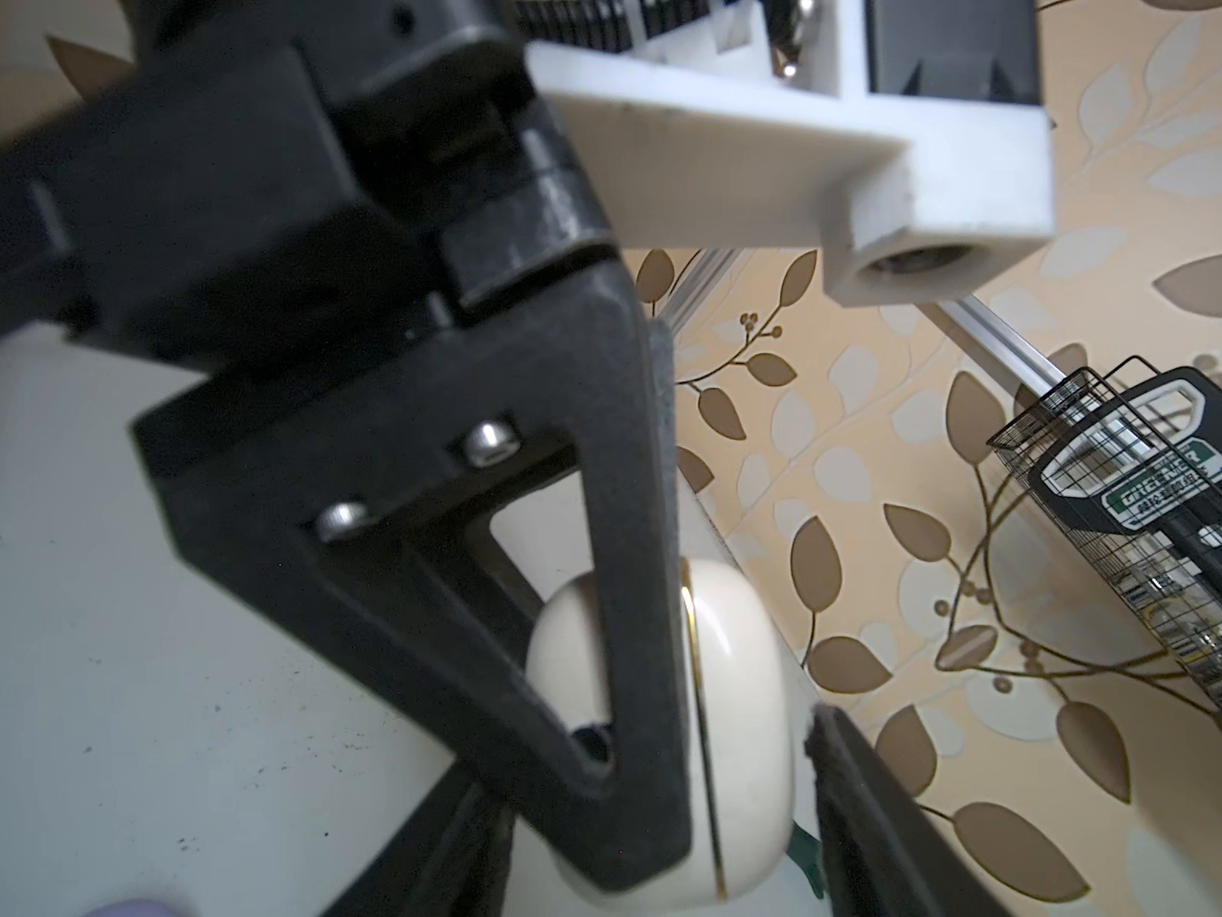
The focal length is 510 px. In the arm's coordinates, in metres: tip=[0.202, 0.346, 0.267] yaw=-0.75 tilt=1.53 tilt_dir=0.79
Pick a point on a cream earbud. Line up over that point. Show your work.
Cream earbud: at (732, 663)
Where the gripper would land: (661, 738)
Offset right in the image ~ -0.004 m
Offset up in the image ~ -0.001 m
Image right, in the arm's axes = (cos(yaw), sin(yaw)) = (cos(-0.75), sin(-0.75)) = (0.732, -0.682)
Image up, in the arm's axes = (-sin(yaw), cos(yaw)) = (0.682, 0.732)
Move = offset right * image right + offset up * image up = -0.004 * (0.732, -0.682) + (-0.001) * (0.682, 0.732) = (-0.004, 0.002) m
New position = tip + move = (0.202, 0.346) + (-0.004, 0.002) = (0.198, 0.348) m
Distance to move = sqrt((-0.004)**2 + 0.002**2) = 0.004 m
Lined up before the move (within 0.02 m)? 0.004 < 0.02, so yes
